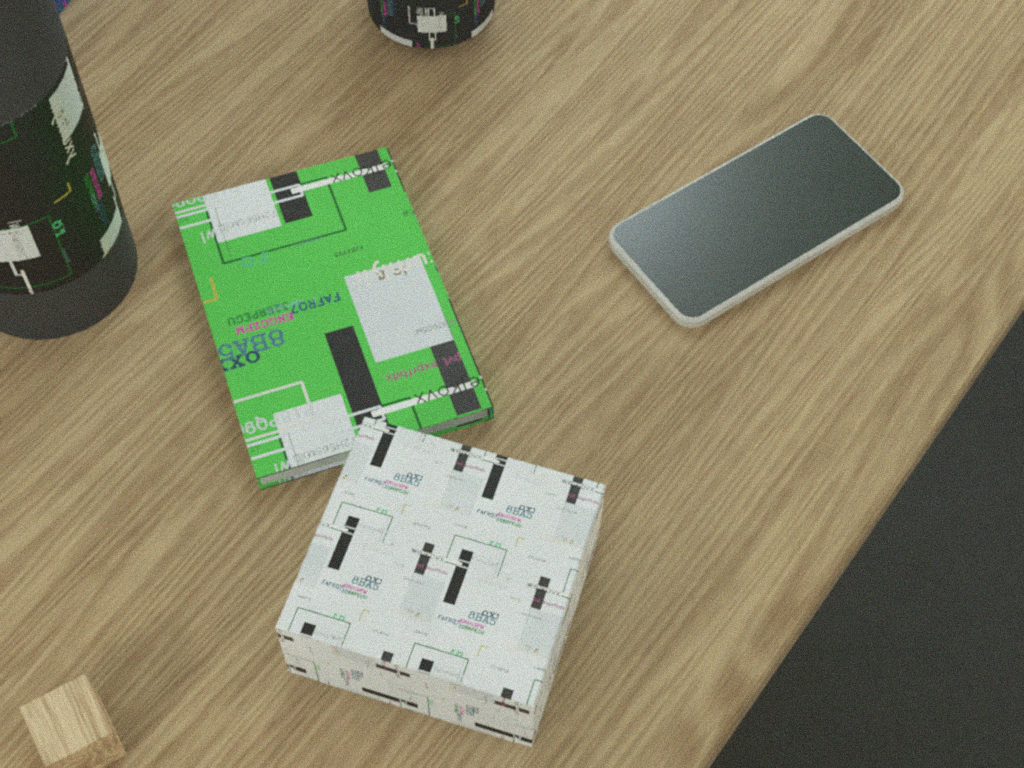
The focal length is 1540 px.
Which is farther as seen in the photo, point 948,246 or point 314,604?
point 948,246

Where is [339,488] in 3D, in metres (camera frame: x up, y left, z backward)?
(-0.046, 0.075, -0.670)

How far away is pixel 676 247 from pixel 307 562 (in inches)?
10.54

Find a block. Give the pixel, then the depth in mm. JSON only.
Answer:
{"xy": [72, 727], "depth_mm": 637}

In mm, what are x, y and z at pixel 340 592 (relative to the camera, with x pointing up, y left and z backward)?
(-87, 72, -644)

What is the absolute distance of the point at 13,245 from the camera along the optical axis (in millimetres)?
704

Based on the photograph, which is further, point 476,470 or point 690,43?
point 690,43

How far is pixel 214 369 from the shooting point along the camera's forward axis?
0.763 meters

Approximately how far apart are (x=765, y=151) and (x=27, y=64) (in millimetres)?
390

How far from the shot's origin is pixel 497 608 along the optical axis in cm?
64.1

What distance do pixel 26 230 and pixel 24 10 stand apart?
4.67 inches

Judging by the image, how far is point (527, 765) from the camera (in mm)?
661

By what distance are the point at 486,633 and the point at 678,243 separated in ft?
0.845

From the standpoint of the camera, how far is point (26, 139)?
2.153ft

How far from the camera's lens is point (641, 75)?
0.868 meters

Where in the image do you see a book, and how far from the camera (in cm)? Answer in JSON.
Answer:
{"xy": [328, 313], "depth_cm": 76.6}

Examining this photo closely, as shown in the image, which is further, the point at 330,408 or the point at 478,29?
the point at 478,29

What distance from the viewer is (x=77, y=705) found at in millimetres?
642

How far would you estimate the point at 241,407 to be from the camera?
738 mm
